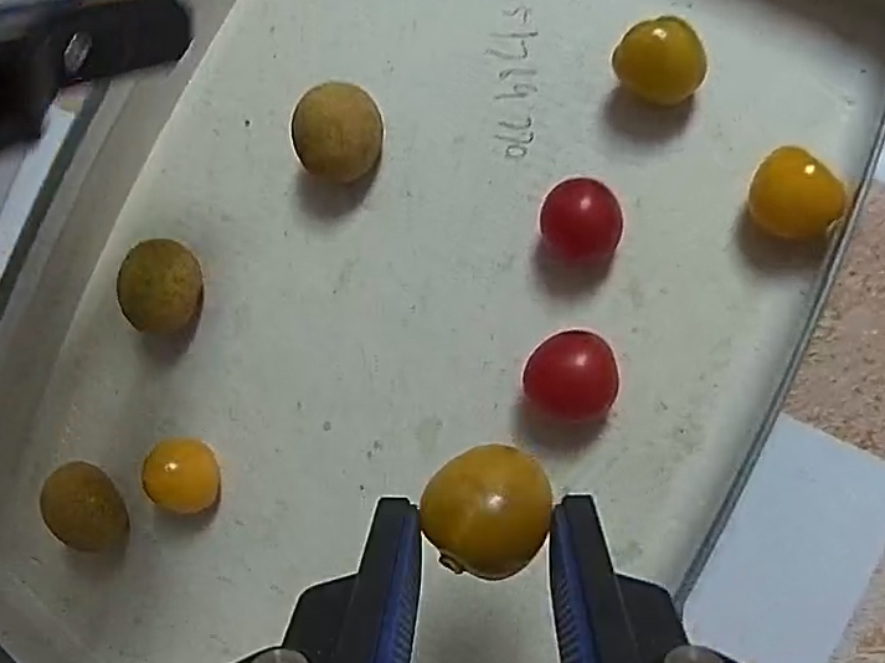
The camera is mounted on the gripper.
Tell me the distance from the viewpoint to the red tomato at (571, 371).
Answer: About 16.6cm.
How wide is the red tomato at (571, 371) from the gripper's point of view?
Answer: I'd put it at 2.1cm.
